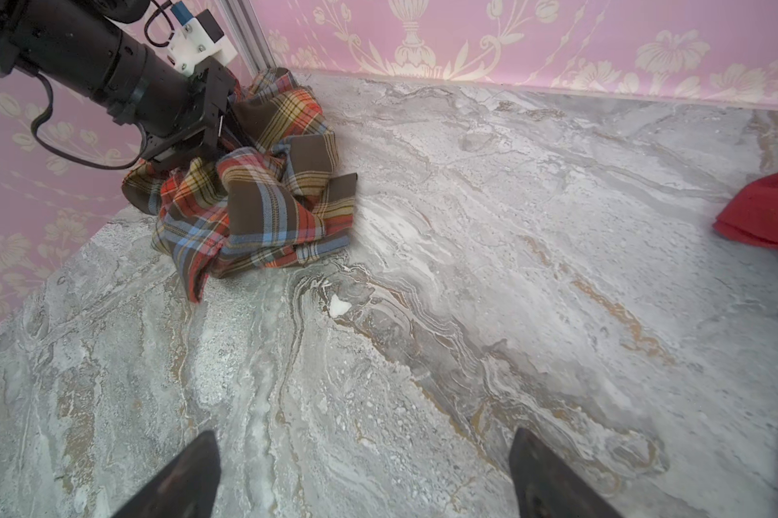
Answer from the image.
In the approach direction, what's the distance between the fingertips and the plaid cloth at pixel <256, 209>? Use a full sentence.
The approach depth from the fingertips to the plaid cloth at pixel <256, 209> is about 199 mm.

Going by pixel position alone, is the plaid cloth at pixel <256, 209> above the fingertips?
Yes.

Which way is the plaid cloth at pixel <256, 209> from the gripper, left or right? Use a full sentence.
Horizontally, the plaid cloth at pixel <256, 209> is offset from the gripper to the left.

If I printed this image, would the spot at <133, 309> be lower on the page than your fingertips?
No.

